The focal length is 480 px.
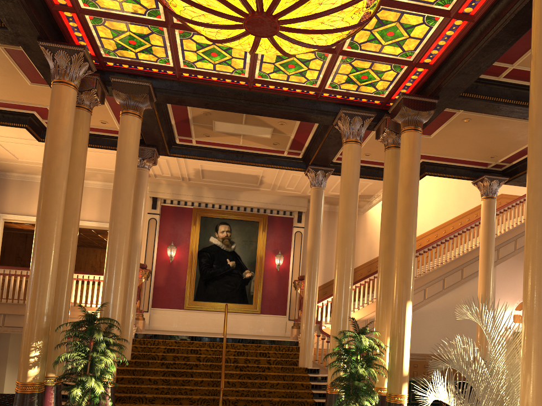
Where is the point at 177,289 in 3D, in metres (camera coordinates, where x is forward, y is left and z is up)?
(15.95, 3.08, -2.86)

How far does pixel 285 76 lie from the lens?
8733 mm

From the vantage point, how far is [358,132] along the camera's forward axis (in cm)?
906

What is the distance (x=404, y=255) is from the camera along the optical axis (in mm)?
7779

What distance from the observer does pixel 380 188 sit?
14962 millimetres

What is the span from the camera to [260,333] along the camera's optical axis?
15.8 metres

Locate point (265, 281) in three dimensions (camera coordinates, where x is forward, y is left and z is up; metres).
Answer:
(16.31, 0.17, -2.70)

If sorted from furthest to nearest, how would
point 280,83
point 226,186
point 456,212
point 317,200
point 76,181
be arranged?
1. point 456,212
2. point 226,186
3. point 317,200
4. point 280,83
5. point 76,181

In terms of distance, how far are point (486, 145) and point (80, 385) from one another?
30.9 ft

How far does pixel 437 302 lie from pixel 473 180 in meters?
3.57

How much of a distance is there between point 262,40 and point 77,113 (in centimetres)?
363

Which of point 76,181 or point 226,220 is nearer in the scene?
point 76,181

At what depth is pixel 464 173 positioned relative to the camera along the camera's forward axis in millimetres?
12227

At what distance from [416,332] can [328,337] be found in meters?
3.16

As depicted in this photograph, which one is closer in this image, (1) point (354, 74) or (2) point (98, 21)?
(2) point (98, 21)

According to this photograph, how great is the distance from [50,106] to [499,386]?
726cm

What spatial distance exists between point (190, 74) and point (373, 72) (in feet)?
10.3

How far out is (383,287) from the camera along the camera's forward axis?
8482 millimetres

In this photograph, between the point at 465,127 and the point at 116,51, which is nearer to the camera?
the point at 116,51

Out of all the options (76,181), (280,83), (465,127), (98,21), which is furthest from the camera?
(465,127)

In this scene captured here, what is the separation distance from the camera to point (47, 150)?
7594 millimetres

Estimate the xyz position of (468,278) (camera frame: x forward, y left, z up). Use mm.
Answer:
(13416, -5779, -2157)

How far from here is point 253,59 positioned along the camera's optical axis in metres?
8.20
